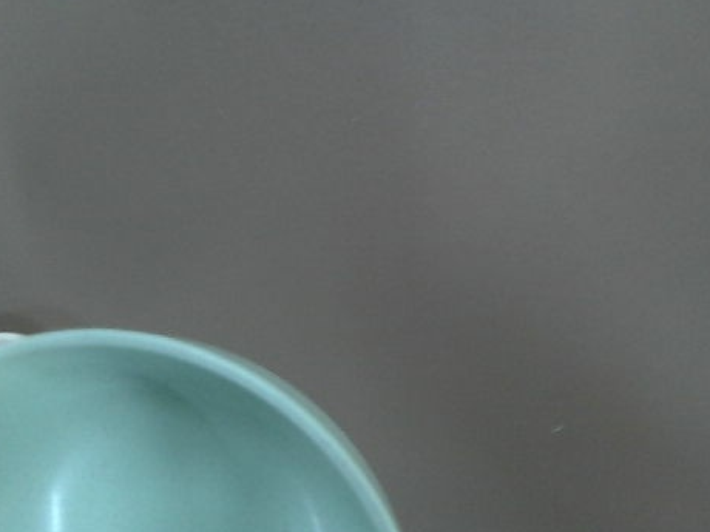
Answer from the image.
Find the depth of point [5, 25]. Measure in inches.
about 13.9 inches
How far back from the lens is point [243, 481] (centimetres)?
about 21.1 centimetres
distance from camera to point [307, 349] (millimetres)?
about 348 millimetres
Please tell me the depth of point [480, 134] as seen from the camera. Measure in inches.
about 12.7 inches
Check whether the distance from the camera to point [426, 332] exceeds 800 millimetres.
no
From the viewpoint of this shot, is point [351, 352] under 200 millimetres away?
no
